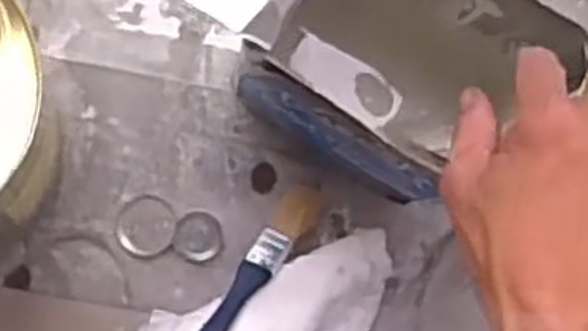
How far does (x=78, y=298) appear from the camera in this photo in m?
0.71

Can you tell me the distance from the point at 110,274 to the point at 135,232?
3.5 centimetres

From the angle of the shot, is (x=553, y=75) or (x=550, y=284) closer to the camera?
(x=550, y=284)

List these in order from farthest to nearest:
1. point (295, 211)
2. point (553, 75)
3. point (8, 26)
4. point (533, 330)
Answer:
point (295, 211), point (8, 26), point (553, 75), point (533, 330)

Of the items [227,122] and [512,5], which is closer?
[512,5]

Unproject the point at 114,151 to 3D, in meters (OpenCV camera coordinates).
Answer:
(-0.126, -0.010, 0.720)

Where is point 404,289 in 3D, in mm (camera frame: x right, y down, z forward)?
(80, 89, 726)

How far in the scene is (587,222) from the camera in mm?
392

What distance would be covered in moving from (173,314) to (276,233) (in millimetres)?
91

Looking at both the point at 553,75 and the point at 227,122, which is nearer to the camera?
the point at 553,75

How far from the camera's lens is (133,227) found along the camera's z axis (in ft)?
2.34

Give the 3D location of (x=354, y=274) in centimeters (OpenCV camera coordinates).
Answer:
(4.1, 7.5, 68.9)

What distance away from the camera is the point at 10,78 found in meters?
0.50

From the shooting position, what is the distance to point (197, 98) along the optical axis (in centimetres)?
72.6

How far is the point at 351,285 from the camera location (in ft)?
2.27

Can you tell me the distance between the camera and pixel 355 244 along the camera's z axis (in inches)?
27.43

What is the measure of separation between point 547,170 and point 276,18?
0.16 m

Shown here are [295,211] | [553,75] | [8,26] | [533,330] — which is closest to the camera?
[533,330]

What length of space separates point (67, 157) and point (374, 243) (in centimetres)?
22.1

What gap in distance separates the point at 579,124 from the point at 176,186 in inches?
15.40

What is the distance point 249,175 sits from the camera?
72.4cm

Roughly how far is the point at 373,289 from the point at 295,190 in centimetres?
8.9

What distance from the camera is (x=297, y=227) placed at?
698mm
